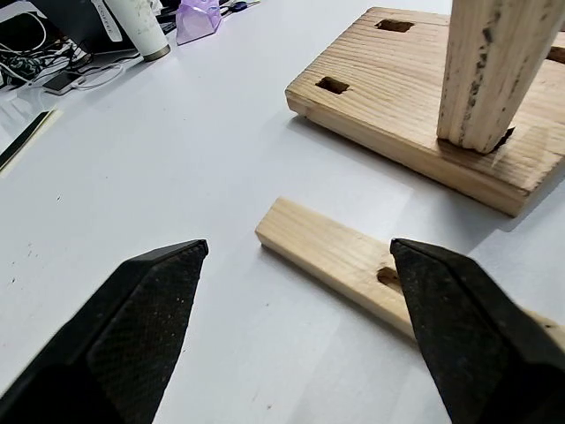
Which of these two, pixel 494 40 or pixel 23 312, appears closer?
pixel 494 40

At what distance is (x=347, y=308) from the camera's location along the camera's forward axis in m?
0.160

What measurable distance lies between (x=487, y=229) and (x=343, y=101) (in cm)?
15.4

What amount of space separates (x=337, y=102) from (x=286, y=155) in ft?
0.221

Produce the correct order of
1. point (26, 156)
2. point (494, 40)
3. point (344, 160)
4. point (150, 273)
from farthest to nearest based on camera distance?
point (26, 156), point (344, 160), point (494, 40), point (150, 273)

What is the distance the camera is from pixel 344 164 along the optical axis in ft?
0.776

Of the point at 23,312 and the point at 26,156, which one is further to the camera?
the point at 26,156

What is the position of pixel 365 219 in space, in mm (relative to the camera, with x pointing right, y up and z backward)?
(55, 7, -194)

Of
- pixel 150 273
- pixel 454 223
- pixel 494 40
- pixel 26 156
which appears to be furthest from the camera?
pixel 26 156

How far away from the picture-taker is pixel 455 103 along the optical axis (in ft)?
0.515

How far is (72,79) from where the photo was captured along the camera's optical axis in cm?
60.8

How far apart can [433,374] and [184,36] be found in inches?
28.92

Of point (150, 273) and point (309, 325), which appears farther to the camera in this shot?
point (309, 325)

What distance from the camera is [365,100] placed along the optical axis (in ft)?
0.754

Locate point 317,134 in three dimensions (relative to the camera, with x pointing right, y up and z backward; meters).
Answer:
(0.029, 0.098, -0.277)

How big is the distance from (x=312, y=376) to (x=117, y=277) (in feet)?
0.380

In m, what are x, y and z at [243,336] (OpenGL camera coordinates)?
(-0.029, -0.067, -0.166)

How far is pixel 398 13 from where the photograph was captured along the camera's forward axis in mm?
269

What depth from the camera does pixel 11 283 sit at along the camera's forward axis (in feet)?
0.841

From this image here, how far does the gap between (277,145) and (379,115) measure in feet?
0.353

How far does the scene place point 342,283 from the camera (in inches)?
5.87

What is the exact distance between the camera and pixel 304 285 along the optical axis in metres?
0.176

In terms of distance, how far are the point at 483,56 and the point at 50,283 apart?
35.8 centimetres
